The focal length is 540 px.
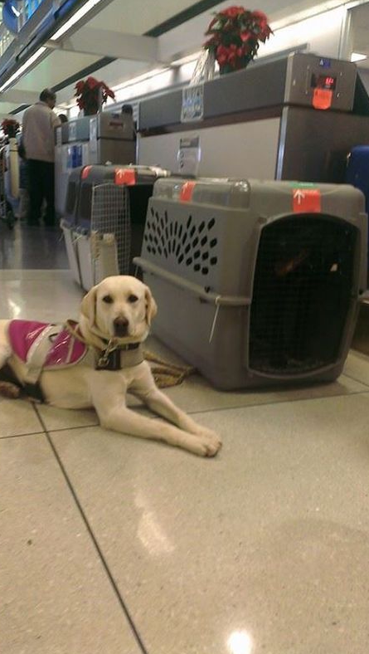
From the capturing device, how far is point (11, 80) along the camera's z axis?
434 inches

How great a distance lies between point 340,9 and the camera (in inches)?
229

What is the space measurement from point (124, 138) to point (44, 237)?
1863 mm

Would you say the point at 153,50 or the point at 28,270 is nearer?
the point at 28,270

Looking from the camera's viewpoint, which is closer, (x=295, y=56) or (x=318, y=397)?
(x=318, y=397)

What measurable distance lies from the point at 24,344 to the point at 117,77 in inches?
407

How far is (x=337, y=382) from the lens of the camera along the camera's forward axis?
2.11 meters

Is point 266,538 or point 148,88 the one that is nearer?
point 266,538

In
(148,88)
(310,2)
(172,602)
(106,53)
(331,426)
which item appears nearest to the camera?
(172,602)

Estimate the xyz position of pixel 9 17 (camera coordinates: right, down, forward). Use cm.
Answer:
(-289, -512, 887)

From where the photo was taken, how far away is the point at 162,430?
1.53 meters

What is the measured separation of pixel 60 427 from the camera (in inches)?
63.9

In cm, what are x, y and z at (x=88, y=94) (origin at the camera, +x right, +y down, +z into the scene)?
(-114, -275, 635)

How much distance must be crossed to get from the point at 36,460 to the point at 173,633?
26.7 inches

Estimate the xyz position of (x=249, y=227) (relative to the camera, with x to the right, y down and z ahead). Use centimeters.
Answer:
(21, -32, 171)

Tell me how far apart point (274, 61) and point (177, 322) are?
58.6 inches

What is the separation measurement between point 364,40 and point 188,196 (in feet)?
20.9

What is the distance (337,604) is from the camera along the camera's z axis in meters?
0.97

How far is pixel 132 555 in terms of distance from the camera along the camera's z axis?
107 centimetres

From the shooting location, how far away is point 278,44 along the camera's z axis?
22.0 ft

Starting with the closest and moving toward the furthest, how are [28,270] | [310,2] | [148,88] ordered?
[28,270], [310,2], [148,88]

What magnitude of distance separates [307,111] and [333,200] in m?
1.01

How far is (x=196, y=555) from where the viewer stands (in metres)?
1.08
